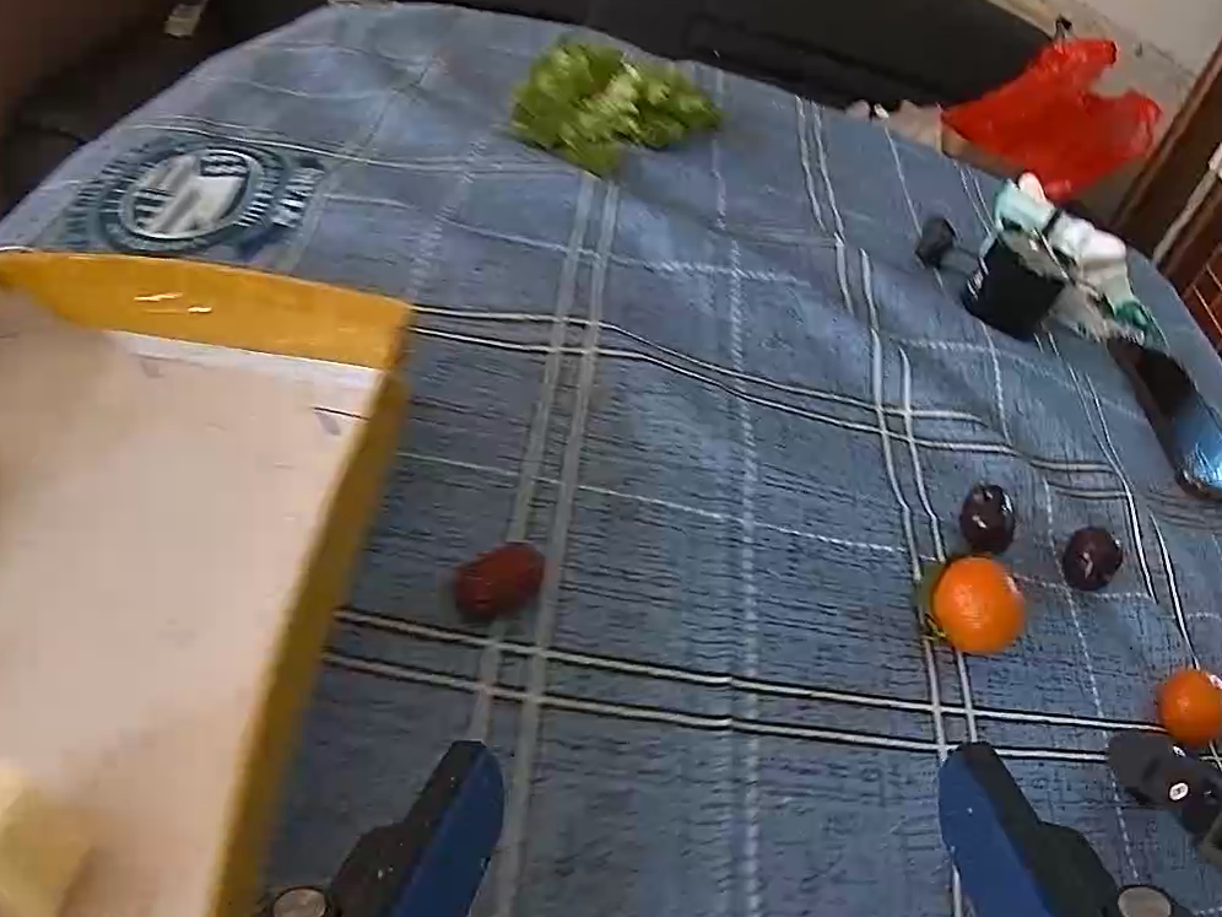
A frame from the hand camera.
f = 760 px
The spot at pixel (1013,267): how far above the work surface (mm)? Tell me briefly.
Relative to the work surface, the height of the spot at pixel (1013,267) is 42 mm.
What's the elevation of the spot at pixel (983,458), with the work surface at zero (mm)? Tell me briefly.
The spot at pixel (983,458) is 0 mm above the work surface.
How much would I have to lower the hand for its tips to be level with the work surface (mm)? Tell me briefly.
To bring its tips level with the work surface, the hand must descend 87 mm.
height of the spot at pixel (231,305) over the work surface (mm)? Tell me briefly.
Measured up from the work surface, the spot at pixel (231,305) is at 24 mm.
